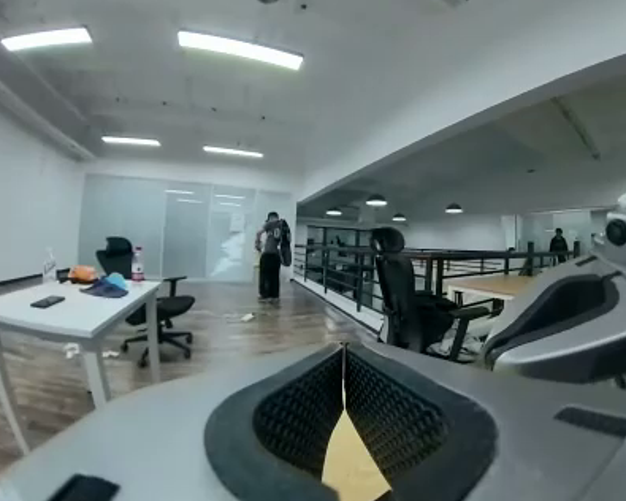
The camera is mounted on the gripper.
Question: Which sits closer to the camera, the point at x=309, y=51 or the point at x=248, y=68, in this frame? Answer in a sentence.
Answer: The point at x=309, y=51 is nearer the lens.

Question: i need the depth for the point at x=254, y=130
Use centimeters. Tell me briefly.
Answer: Roughly 536 cm from the viewpoint.

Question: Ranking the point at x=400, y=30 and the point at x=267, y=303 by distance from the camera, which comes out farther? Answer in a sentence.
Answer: It's the point at x=267, y=303.

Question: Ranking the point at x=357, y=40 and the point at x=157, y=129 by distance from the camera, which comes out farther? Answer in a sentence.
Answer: The point at x=157, y=129 is farther.

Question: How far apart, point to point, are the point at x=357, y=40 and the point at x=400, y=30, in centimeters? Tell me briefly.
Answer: Around 58 cm, point to point.

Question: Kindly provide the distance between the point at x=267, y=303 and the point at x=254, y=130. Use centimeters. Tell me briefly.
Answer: Somewhere around 405 cm.

